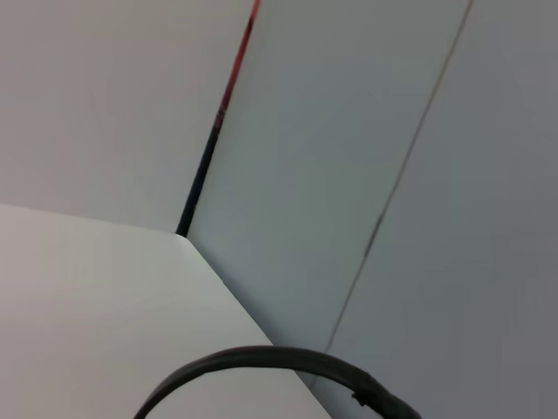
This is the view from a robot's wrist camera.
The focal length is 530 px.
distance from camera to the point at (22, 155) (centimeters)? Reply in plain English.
The point at (22, 155) has a depth from the camera of 71 centimeters.

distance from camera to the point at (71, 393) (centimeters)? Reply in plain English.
The point at (71, 393) has a depth from the camera of 42 centimeters.

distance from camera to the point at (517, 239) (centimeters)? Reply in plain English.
The point at (517, 239) has a depth from the camera of 41 centimeters.

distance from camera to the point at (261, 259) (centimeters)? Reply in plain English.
The point at (261, 259) has a depth from the camera of 70 centimeters.

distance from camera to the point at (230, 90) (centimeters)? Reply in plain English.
The point at (230, 90) has a depth from the camera of 82 centimeters.

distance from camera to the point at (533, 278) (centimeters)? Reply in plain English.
The point at (533, 278) has a depth from the camera of 40 centimeters.

